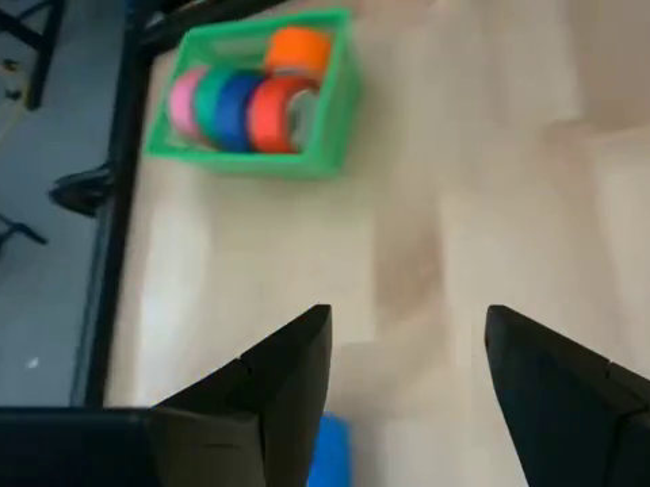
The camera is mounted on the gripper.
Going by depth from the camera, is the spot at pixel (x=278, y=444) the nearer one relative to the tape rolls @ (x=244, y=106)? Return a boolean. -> True
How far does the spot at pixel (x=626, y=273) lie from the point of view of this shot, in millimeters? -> 215 millimeters
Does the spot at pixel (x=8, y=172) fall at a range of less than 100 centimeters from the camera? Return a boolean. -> False
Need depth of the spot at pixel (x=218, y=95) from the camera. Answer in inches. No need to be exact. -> 12 inches
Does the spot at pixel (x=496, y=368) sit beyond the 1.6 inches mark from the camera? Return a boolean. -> True
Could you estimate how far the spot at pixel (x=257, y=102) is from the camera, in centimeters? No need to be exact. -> 29 centimeters
